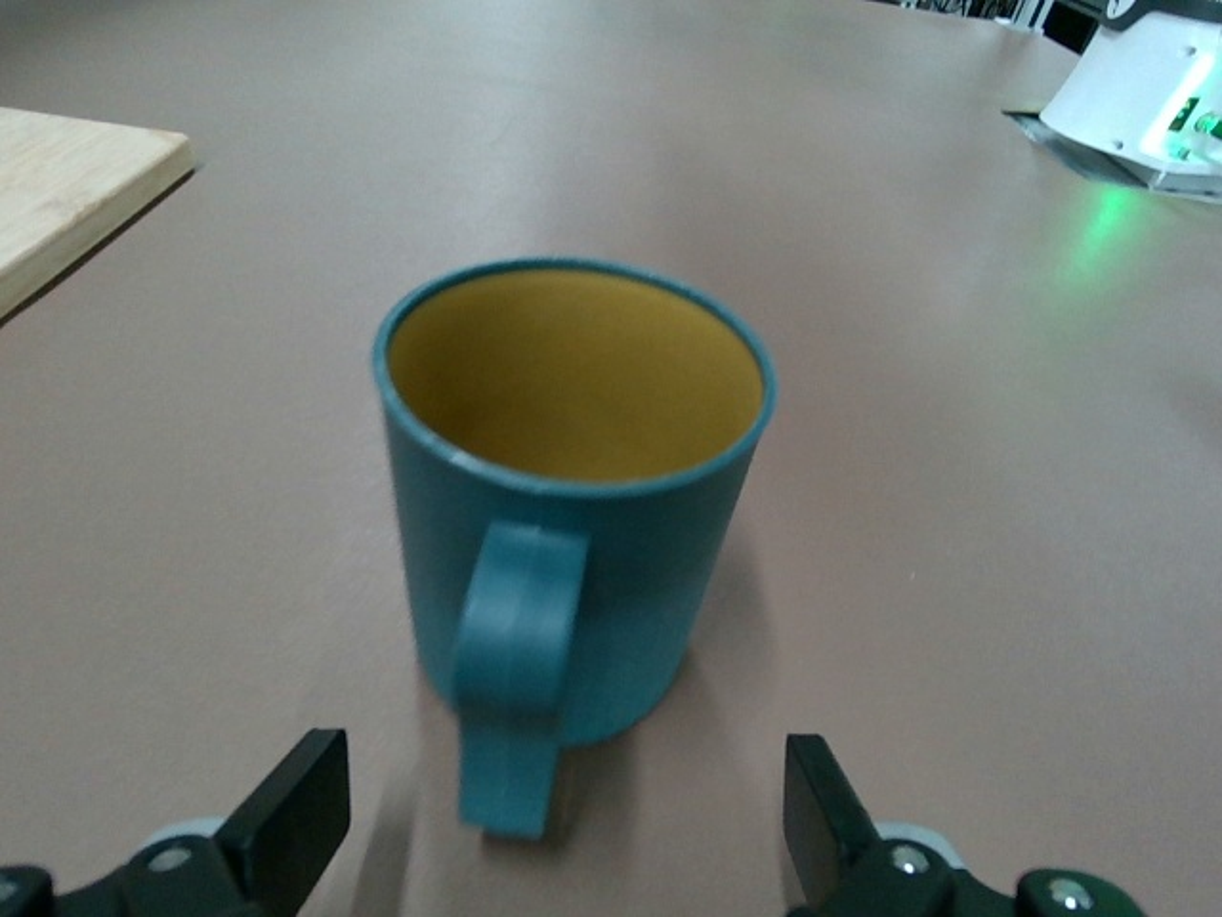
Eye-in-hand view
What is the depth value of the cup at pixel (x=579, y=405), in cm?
Around 19.9 centimetres

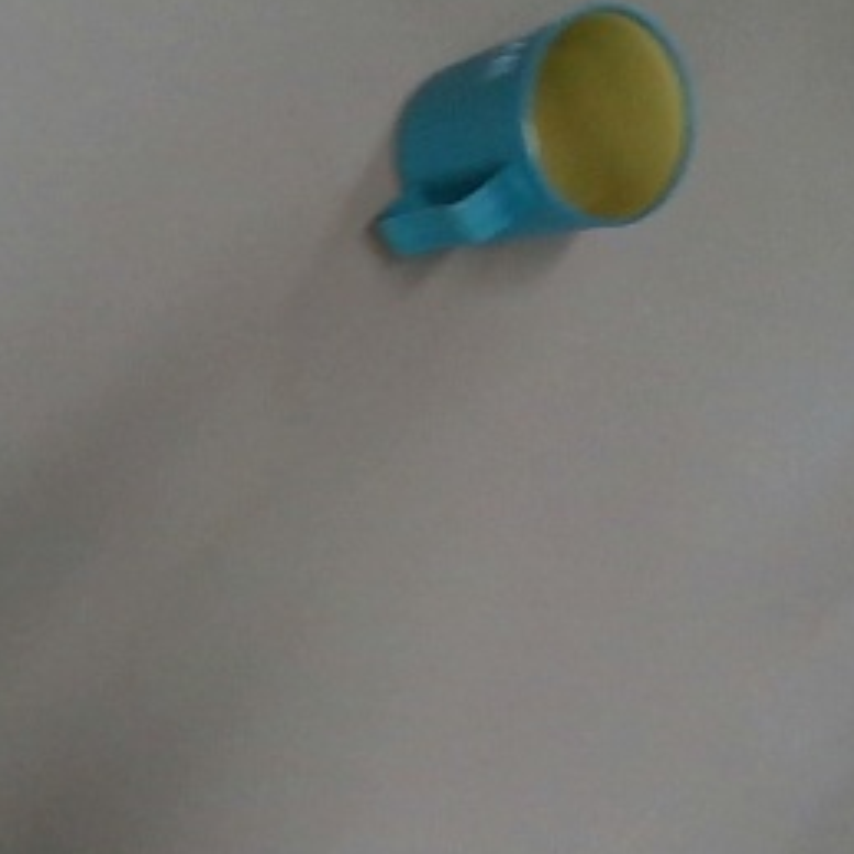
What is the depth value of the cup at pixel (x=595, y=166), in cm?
Around 52.7 centimetres

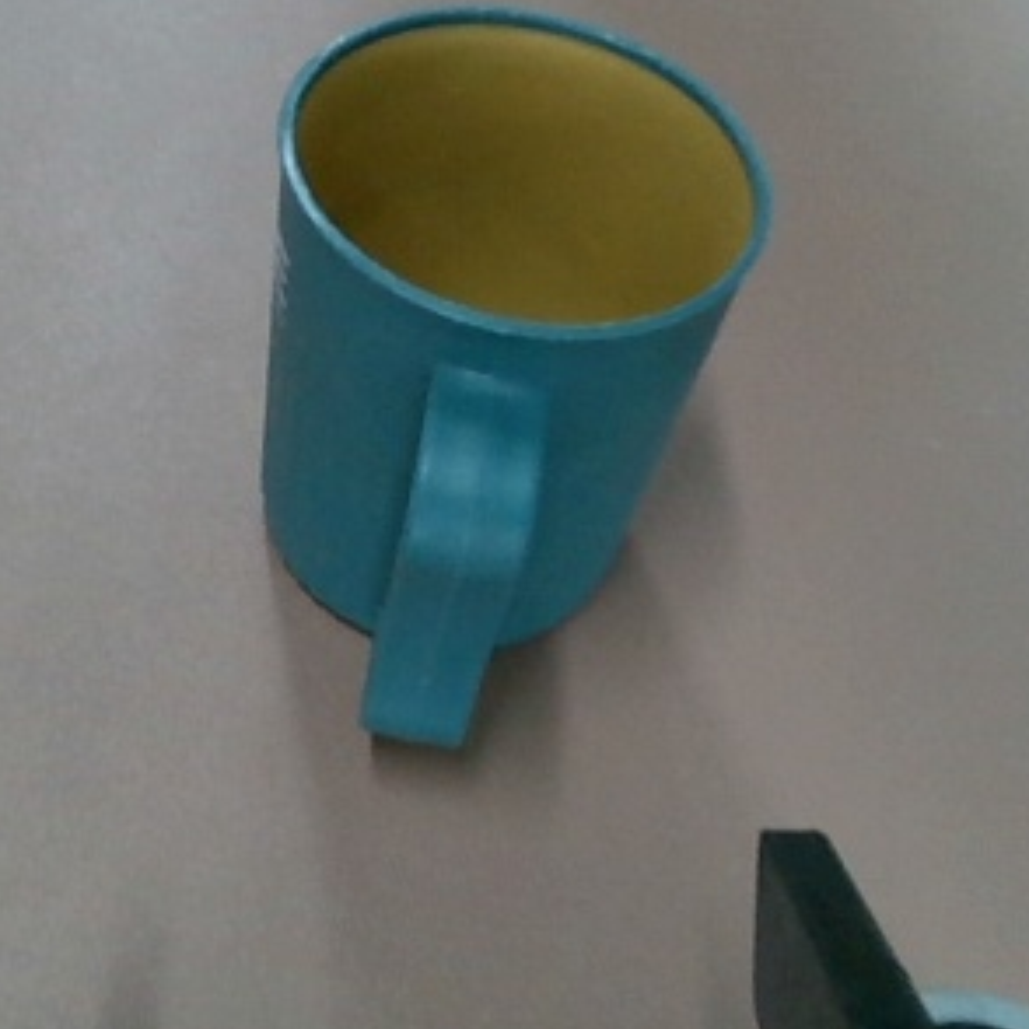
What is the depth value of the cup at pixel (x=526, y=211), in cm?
Around 26.8 centimetres

